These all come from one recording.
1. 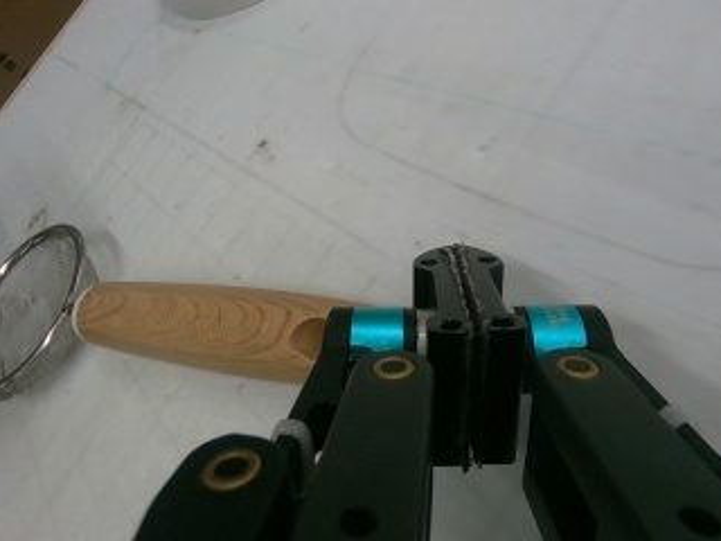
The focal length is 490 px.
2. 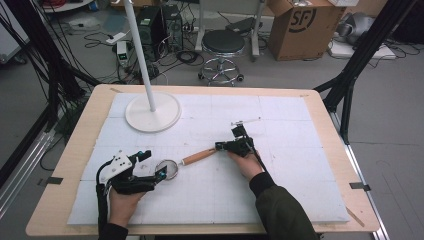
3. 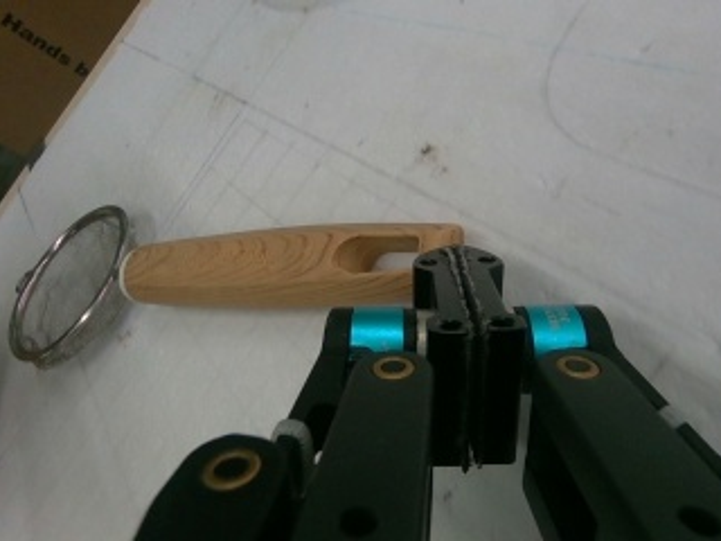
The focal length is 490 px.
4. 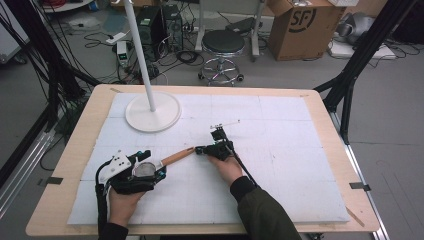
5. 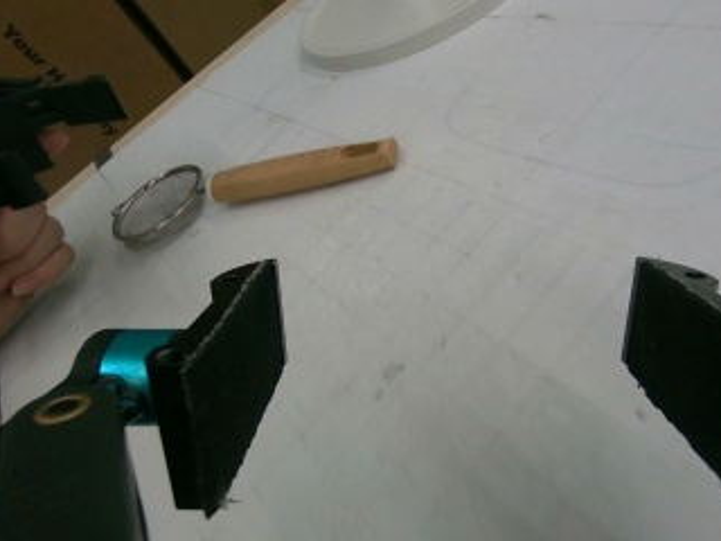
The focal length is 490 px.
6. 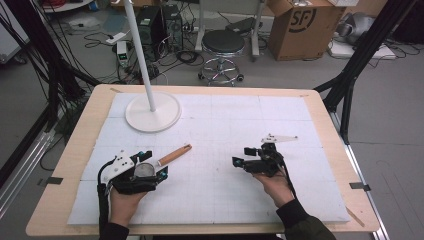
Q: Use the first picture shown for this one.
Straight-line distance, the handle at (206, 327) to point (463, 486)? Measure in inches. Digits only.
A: 2.9
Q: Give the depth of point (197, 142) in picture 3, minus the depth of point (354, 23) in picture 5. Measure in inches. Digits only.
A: -6.4
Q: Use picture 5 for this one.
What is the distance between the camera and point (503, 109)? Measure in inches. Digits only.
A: 9.7
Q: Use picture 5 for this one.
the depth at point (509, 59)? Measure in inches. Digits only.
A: 10.6
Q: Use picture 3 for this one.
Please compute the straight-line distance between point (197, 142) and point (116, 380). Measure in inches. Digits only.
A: 4.1
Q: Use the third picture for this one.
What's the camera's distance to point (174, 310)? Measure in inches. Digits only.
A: 7.2
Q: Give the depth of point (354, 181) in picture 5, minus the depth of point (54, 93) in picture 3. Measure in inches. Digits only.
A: -48.7
